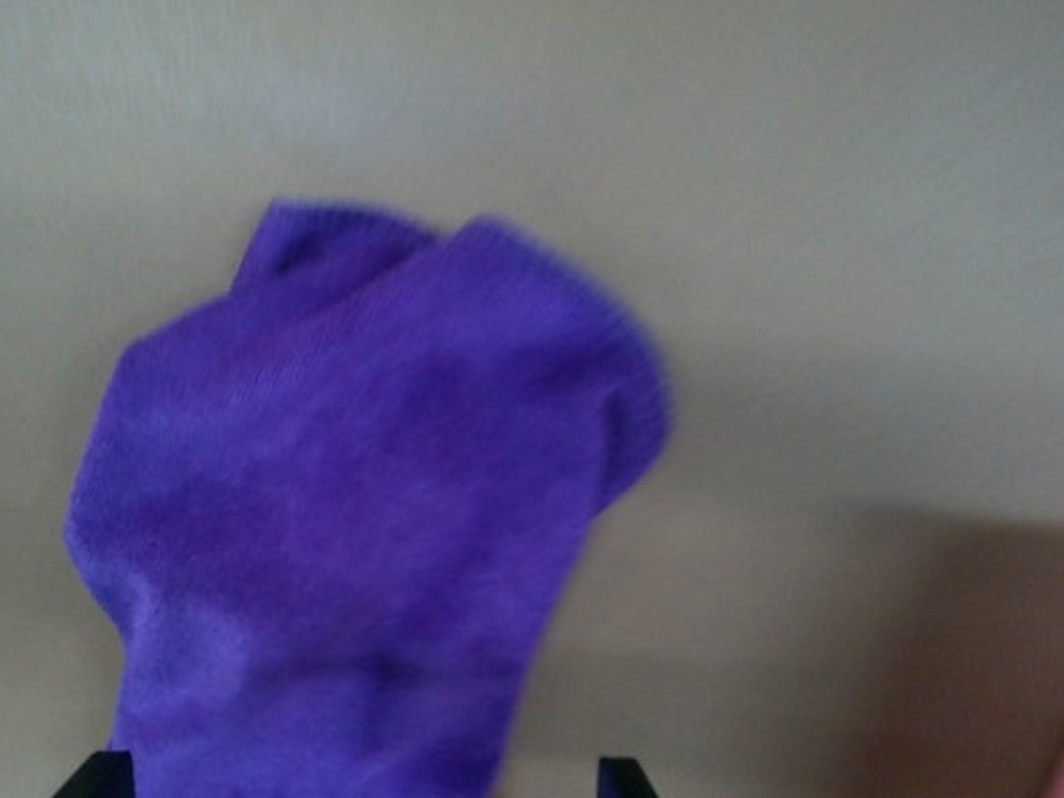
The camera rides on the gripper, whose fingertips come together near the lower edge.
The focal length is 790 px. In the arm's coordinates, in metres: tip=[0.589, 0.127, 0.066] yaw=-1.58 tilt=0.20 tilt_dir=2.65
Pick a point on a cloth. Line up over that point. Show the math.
Cloth: at (360, 585)
Spot straight below the gripper: (400, 653)
Offset right in the image ≈ -0.010 m
Offset up in the image ≈ 0.021 m
Image right, in the arm's axes = (cos(yaw), sin(yaw)) = (cos(-1.58), sin(-1.58)) = (-0.009, -1.000)
Image up, in the arm's axes = (-sin(yaw), cos(yaw)) = (1.000, -0.009)
Move = offset right × image right + offset up × image up = -0.010 × (-0.009, -1.000) + 0.021 × (1.000, -0.009) = (0.021, 0.010) m
New position = tip + move = (0.589, 0.127) + (0.021, 0.010) = (0.610, 0.137) m
Length of the move = √(0.021² + 0.010²) = 0.023 m
Already lined up (within 0.02 m)? 0.023 ≥ 0.02, so no
